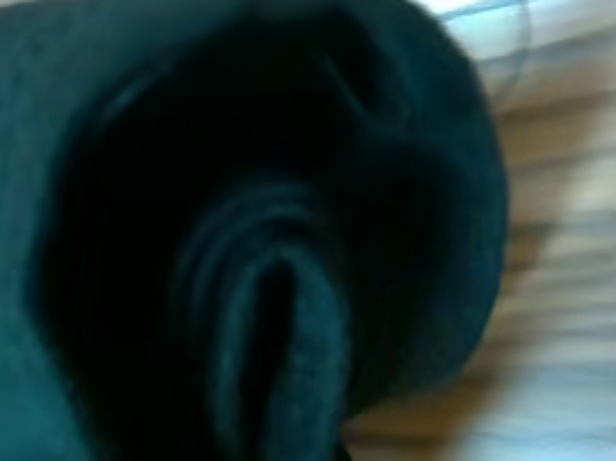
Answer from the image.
the spot at pixel (532, 70) depth (from camera) (millimeters) = 127
depth reading for the spot at pixel (576, 251) (millimeters) = 133
the spot at pixel (543, 184) camera depth (millimeters) = 131
farther one between the spot at pixel (585, 57) and the spot at pixel (458, 401) = spot at pixel (458, 401)
the spot at pixel (543, 372) depth value (millimeters) = 139
